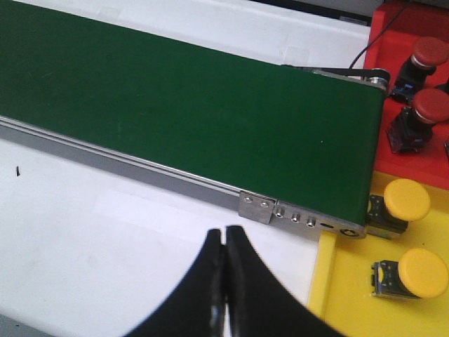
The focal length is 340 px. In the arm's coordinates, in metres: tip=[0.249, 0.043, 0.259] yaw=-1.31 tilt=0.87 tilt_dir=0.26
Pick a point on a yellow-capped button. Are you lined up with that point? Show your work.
Yellow-capped button: pixel (423, 270)
Going straight down, the gripper lands at: (231, 320)
Gap right in the image ~ 0.150 m
Gap up in the image ~ 0.027 m
Image right, in the arm's axes = (cos(yaw), sin(yaw)) = (cos(-1.31), sin(-1.31)) = (0.258, -0.966)
Image up, in the arm's axes = (-sin(yaw), cos(yaw)) = (0.966, 0.258)
Move = gap right * image right + gap up * image up = 0.150 * (0.258, -0.966) + 0.027 * (0.966, 0.258) = (0.065, -0.138) m
New position = tip + move = (0.249, 0.043) + (0.065, -0.138) = (0.314, -0.095) m
Distance to move = sqrt(0.065**2 + (-0.138)**2) = 0.153 m
Lined up (within 0.02 m)? 0.153 >= 0.02, so no
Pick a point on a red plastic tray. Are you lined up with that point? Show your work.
Red plastic tray: pixel (426, 166)
Going straight down, the gripper lands at: (231, 320)
Gap right in the image ~ 0.222 m
Gap up in the image ~ 0.154 m
Image right, in the arm's axes = (cos(yaw), sin(yaw)) = (cos(-1.31), sin(-1.31)) = (0.258, -0.966)
Image up, in the arm's axes = (-sin(yaw), cos(yaw)) = (0.966, 0.258)
Move = gap right * image right + gap up * image up = 0.222 * (0.258, -0.966) + 0.154 * (0.966, 0.258) = (0.206, -0.175) m
New position = tip + move = (0.249, 0.043) + (0.206, -0.175) = (0.455, -0.132) m
Distance to move = sqrt(0.206**2 + (-0.175)**2) = 0.270 m
Lined up (within 0.02 m)? 0.270 >= 0.02, so no
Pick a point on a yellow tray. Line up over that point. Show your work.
Yellow tray: pixel (342, 300)
Going straight down, the gripper lands at: (231, 320)
Gap right in the image ~ 0.107 m
Gap up in the image ~ 0.016 m
Image right, in the arm's axes = (cos(yaw), sin(yaw)) = (cos(-1.31), sin(-1.31)) = (0.258, -0.966)
Image up, in the arm's axes = (-sin(yaw), cos(yaw)) = (0.966, 0.258)
Move = gap right * image right + gap up * image up = 0.107 * (0.258, -0.966) + 0.016 * (0.966, 0.258) = (0.043, -0.099) m
New position = tip + move = (0.249, 0.043) + (0.043, -0.099) = (0.292, -0.056) m
Distance to move = sqrt(0.043**2 + (-0.099)**2) = 0.108 m
Lined up already (within 0.02 m)? 0.108 >= 0.02, so no
